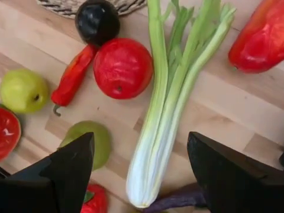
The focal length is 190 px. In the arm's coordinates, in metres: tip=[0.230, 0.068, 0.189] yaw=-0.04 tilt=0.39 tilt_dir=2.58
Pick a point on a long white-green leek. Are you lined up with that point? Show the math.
Long white-green leek: at (160, 126)
Going straight down, the gripper lands at: (171, 100)
Error right in the picture ≈ -0.014 m
Error up in the picture ≈ -0.038 m
Picture right, in the arm's axes = (cos(yaw), sin(yaw)) = (cos(-0.04), sin(-0.04)) = (0.999, -0.040)
Picture up, in the arm's axes = (-sin(yaw), cos(yaw)) = (0.040, 0.999)
Move = error right × picture right + error up × picture up = -0.014 × (0.999, -0.040) + (-0.038) × (0.040, 0.999) = (-0.016, -0.037) m
New position = tip + move = (0.230, 0.068) + (-0.016, -0.037) = (0.214, 0.031) m
Distance to move = √((-0.016)² + (-0.037)²) = 0.040 m
Lined up (within 0.02 m)? 0.040 ≥ 0.02, so no
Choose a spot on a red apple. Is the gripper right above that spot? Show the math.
Red apple: at (121, 68)
Going straight down, the gripper lands at: (171, 100)
Error right in the picture ≈ -0.057 m
Error up in the picture ≈ 0.043 m
Picture right, in the arm's axes = (cos(yaw), sin(yaw)) = (cos(-0.04), sin(-0.04)) = (0.999, -0.040)
Picture up, in the arm's axes = (-sin(yaw), cos(yaw)) = (0.040, 0.999)
Move = error right × picture right + error up × picture up = -0.057 × (0.999, -0.040) + 0.043 × (0.040, 0.999) = (-0.055, 0.045) m
New position = tip + move = (0.230, 0.068) + (-0.055, 0.045) = (0.175, 0.113) m
Distance to move = √((-0.055)² + 0.045²) = 0.071 m
Lined up (within 0.02 m)? 0.071 ≥ 0.02, so no
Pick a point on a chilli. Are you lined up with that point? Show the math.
Chilli: at (72, 75)
Going straight down, the gripper lands at: (171, 100)
Error right in the picture ≈ -0.153 m
Error up in the picture ≈ 0.033 m
Picture right, in the arm's axes = (cos(yaw), sin(yaw)) = (cos(-0.04), sin(-0.04)) = (0.999, -0.040)
Picture up, in the arm's axes = (-sin(yaw), cos(yaw)) = (0.040, 0.999)
Move = error right × picture right + error up × picture up = -0.153 × (0.999, -0.040) + 0.033 × (0.040, 0.999) = (-0.152, 0.039) m
New position = tip + move = (0.230, 0.068) + (-0.152, 0.039) = (0.078, 0.107) m
Distance to move = √((-0.152)² + 0.039²) = 0.157 m
Lined up (within 0.02 m)? 0.157 ≥ 0.02, so no
